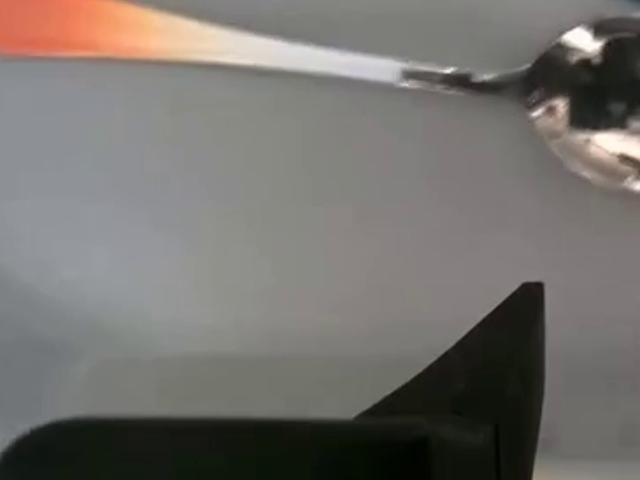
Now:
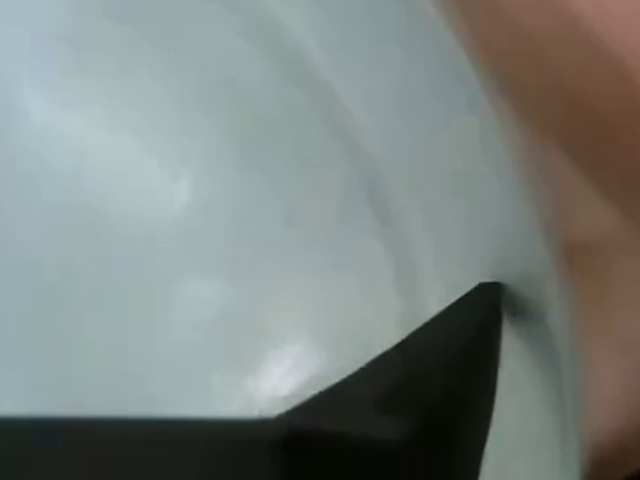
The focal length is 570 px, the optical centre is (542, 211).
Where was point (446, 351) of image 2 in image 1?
on the gripper
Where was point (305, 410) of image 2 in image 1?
on the gripper
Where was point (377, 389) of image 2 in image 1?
on the gripper
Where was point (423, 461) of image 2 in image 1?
on the gripper
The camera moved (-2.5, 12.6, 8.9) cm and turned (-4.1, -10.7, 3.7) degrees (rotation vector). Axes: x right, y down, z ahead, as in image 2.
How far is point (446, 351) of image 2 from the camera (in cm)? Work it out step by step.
Same point in image 1: it moves with the camera, so can't triangulate
Depth ≈ 7.5 cm
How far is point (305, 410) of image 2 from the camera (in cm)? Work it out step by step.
Same point in image 1: it moves with the camera, so can't triangulate
Depth ≈ 6.0 cm
